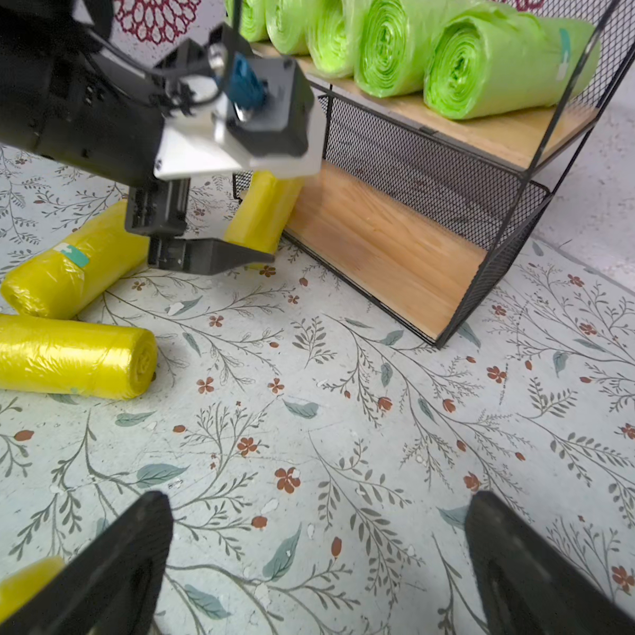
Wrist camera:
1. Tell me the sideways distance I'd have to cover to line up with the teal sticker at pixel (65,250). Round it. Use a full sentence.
Centering the tool tip on the teal sticker at pixel (65,250) calls for a sideways translation of 21 cm to the left.
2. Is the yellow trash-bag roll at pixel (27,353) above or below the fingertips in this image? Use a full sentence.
In the image, the yellow trash-bag roll at pixel (27,353) is above the fingertips.
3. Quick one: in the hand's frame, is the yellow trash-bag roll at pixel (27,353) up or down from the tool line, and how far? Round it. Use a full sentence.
For the arm to point straight at the yellow trash-bag roll at pixel (27,353), its up/down shift in the end effector's frame is 4 cm down.
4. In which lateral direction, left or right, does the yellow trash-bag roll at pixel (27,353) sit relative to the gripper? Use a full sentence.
With the gripper as reference, the yellow trash-bag roll at pixel (27,353) sits to the left.
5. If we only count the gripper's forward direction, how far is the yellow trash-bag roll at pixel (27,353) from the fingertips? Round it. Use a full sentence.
Measured along the approach axis, the fingertips are short of the yellow trash-bag roll at pixel (27,353) by 13 cm.
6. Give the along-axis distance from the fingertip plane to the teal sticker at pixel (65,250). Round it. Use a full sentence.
The approach depth from the fingertips to the teal sticker at pixel (65,250) is about 21 cm.
